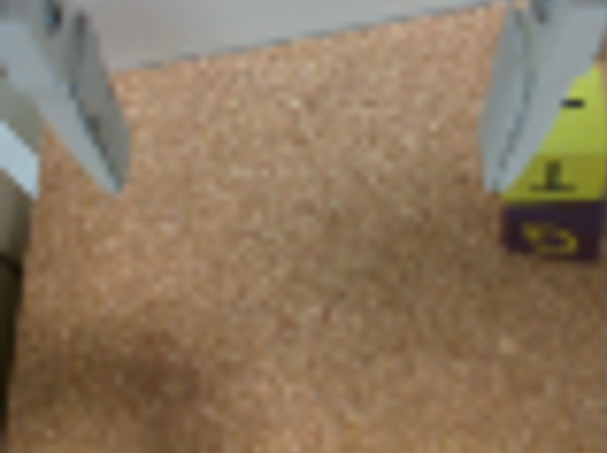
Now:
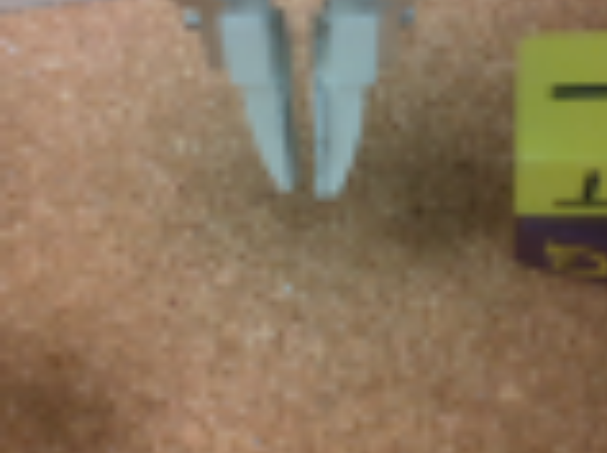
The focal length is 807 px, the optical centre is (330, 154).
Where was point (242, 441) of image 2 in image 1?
[302, 391]
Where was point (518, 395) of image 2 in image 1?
[512, 345]
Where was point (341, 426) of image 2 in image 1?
[379, 376]
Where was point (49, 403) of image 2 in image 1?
[147, 371]
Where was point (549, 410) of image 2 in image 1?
[535, 355]
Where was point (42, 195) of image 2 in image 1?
[130, 215]
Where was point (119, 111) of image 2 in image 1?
[188, 148]
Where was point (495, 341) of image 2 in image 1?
[493, 307]
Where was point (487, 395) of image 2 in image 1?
[489, 346]
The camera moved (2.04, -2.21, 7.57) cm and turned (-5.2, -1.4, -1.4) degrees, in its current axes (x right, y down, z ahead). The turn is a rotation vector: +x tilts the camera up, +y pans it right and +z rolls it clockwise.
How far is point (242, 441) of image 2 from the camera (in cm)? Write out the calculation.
In image 1: (302, 391)
Lens distortion: small
Corrected for the turn = (302, 391) rotated by (5.2, 1.4, 1.4) degrees = (317, 313)
Disparity in y = 313 - 441 = -128 px
Pixels from centre = 313 - 154 = 159 px
Depth = (focal length × move down - pixels from centre × move ahead) / disparity = (807 × (-2.21) - 159 × 7.57) / (-128) = (-1783.47 - 1203.63) / (-128) = -2987.1 / (-128) = 23.3 cm
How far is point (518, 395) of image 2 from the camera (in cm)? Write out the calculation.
In image 1: (512, 345)
Lens distortion: small
Corrected for the turn = (512, 345) rotated by (5.2, 1.4, 1.4) degrees = (526, 274)
Disparity in y = 274 - 395 = -121 px
Pixels from centre = 274 - 154 = 120 px
Depth = (focal length × move down - pixels from centre × move ahead) / disparity = (807 × (-2.21) - 120 × 7.57) / (-121) = (-1783.47 - 908.4) / (-121) = -2691.87 / (-121) = 22.2 cm
